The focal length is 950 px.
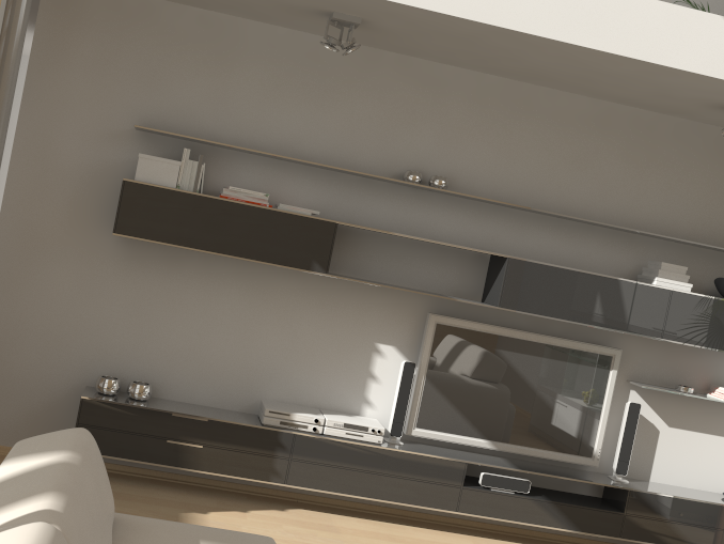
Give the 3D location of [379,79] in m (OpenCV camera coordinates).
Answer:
(0.10, -1.13, 5.55)

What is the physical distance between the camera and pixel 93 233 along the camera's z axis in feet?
17.4

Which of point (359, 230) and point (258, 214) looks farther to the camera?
point (359, 230)

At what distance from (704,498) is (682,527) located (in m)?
0.23

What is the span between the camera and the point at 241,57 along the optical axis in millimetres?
5392

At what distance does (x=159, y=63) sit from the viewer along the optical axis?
209 inches

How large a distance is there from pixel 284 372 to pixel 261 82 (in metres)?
1.69

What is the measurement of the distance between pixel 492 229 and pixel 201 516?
2.38m

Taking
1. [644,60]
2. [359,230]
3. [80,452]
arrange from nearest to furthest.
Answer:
1. [80,452]
2. [644,60]
3. [359,230]

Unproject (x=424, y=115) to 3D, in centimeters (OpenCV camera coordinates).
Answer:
(37, -92, 562)

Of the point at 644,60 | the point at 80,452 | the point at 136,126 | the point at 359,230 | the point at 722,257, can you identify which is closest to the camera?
the point at 80,452

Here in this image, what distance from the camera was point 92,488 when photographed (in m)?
2.49

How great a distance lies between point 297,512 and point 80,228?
2.03 meters

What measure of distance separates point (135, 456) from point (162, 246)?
119 centimetres

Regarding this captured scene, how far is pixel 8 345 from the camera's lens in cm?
524

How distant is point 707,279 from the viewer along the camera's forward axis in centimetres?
604

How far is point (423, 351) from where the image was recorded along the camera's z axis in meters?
5.62

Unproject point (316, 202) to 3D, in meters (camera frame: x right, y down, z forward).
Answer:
(-0.27, -0.41, 5.53)

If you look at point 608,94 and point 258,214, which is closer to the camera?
point 258,214

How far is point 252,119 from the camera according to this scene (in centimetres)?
542

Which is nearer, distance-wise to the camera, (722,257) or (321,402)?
(321,402)

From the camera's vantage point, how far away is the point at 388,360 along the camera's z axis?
18.6 feet

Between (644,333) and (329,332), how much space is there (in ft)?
6.03
